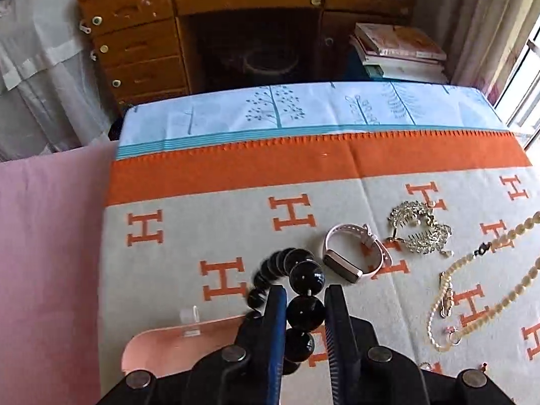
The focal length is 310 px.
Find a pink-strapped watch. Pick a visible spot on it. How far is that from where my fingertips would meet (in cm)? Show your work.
Where the fingertips would meet: pixel (299, 298), depth ≈ 13.1 cm
Pink-strapped watch: pixel (345, 268), depth ≈ 29.8 cm
Forward = object depth − fingertip depth = 29.8 − 13.1 = 16.7 cm
Right of the fingertips ≈ 4.4 cm
Down from the fingertips ≈ 1.4 cm
Distance = √(forward² + right² + down²) = √(16.7² + 4.4² + 1.4²) = 17.3 cm
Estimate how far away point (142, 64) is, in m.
0.94
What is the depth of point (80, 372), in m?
0.34
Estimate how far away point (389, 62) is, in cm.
77.8
